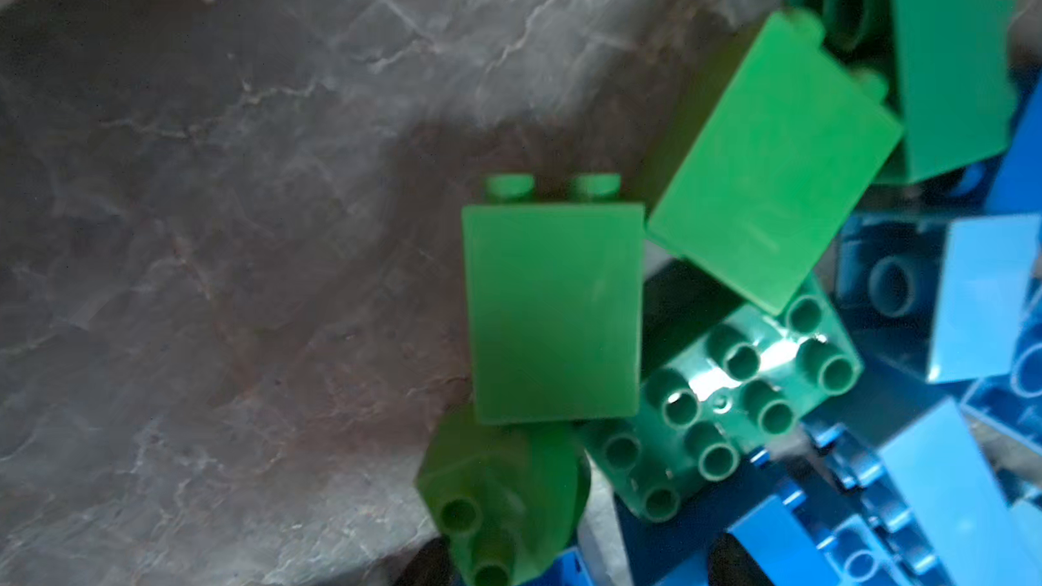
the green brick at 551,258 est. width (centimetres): 3.2
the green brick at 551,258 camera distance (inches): 3.1
